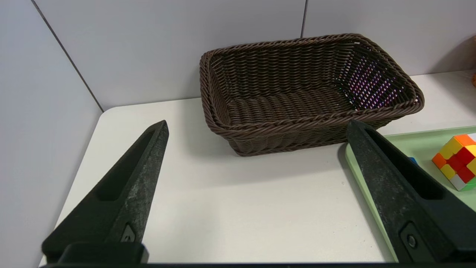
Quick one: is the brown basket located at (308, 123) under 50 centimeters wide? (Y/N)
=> Y.
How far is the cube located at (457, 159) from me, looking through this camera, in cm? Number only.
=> 31.9
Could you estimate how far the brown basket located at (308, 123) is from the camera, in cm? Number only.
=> 29.6
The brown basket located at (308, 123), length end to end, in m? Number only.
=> 0.297
